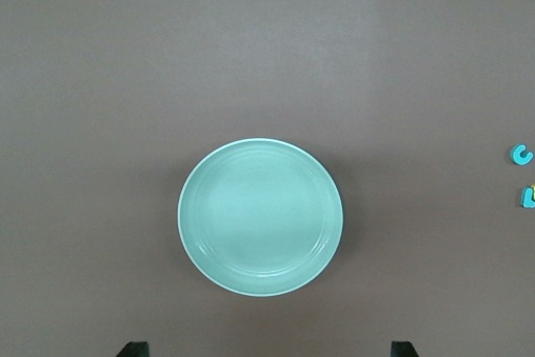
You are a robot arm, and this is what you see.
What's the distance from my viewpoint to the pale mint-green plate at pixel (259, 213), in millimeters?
Around 510 millimeters.
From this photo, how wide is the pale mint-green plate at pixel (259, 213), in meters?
0.197 meters wide.
